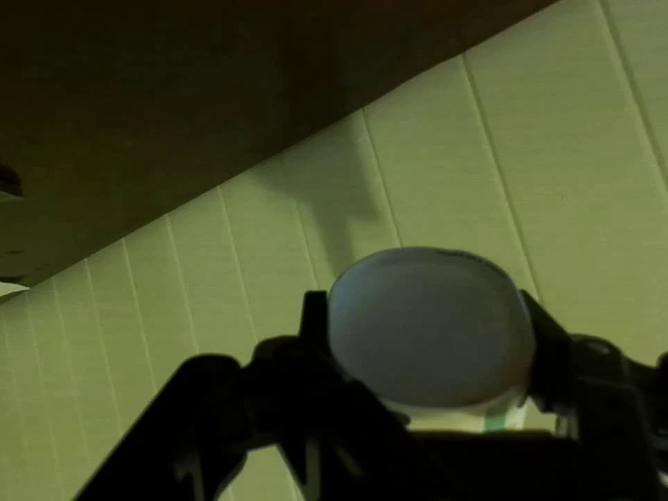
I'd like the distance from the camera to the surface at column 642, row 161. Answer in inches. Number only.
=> 11.5
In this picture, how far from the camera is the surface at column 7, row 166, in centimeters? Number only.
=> 31.6
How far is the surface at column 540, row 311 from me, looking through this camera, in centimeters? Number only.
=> 14.8
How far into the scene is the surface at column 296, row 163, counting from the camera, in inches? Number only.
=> 16.9
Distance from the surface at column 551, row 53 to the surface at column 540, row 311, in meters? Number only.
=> 0.231
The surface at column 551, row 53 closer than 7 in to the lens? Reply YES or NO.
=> NO.
